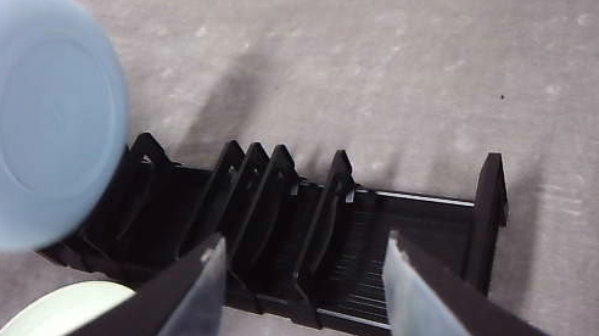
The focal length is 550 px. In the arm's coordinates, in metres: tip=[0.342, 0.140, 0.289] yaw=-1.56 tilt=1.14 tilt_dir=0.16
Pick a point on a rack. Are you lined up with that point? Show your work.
Rack: at (309, 230)
Where the gripper would land if lowered straight down: below the image
Error right in the image ≈ -0.054 m
Error up in the image ≈ 0.134 m
Image right, in the arm's axes = (cos(yaw), sin(yaw)) = (cos(-1.56), sin(-1.56)) = (0.011, -1.000)
Image up, in the arm's axes = (-sin(yaw), cos(yaw)) = (1.000, 0.011)
Move = error right × image right + error up × image up = -0.054 × (0.011, -1.000) + 0.134 × (1.000, 0.011) = (0.133, 0.055) m
New position = tip + move = (0.342, 0.140) + (0.133, 0.055) = (0.475, 0.195) m
Distance to move = √(0.133² + 0.055²) = 0.144 m
Lined up (within 0.02 m)? 0.144 ≥ 0.02, so no
